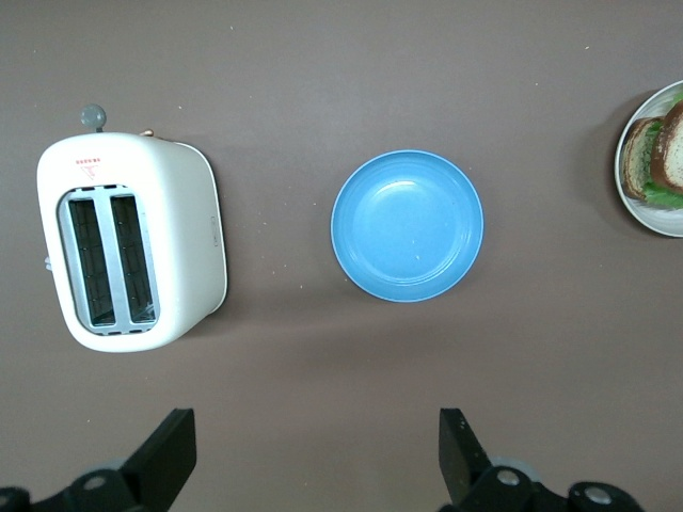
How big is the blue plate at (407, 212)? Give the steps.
True size ≈ 19.8 cm
Edge pixels: (407, 150), (407, 301)
Apparent size = 301 - 150 = 151 px
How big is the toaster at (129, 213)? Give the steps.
True size ≈ 21.4 cm
Edge pixels: (118, 133), (149, 348)
Apparent size = sqrt((149 - 118)^2 + (348 - 133)^2) = 217 px
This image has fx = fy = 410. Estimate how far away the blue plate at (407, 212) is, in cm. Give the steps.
Depth = focal length * true size / apparent size = 410 * 19.8 / 151 = 53.8 cm
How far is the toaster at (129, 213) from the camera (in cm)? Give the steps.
Depth = focal length * true size / apparent size = 410 * 21.4 / 217 = 40.4 cm
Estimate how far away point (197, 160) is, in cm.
51.2
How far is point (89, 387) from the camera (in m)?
0.604
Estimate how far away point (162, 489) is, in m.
0.124
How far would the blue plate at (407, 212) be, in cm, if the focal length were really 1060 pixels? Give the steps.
Depth = focal length * true size / apparent size = 1060 * 19.8 / 151 = 139.0 cm
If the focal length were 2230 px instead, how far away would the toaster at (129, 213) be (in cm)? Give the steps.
Depth = focal length * true size / apparent size = 2230 * 21.4 / 217 = 219.9 cm
